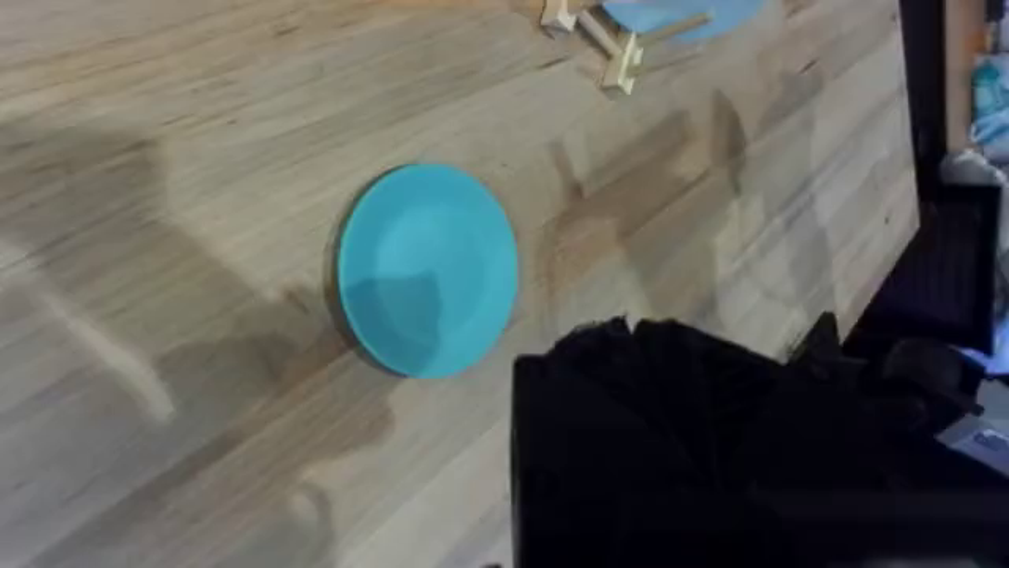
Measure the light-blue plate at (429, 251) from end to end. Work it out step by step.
Actual span ≈ 11.4 cm
Edges: (428, 164), (428, 376)
Span in the image = 376 - 164 = 212 px
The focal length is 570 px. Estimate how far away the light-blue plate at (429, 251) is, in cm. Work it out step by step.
Depth = focal length × actual span / span in the image = 570 × 11.4 / 212 = 30.7 cm
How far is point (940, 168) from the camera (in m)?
1.575
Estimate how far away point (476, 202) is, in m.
0.329
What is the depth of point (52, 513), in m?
0.211
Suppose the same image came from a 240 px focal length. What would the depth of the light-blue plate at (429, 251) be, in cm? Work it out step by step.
Depth = focal length × actual span / span in the image = 240 × 11.4 / 212 = 12.9 cm
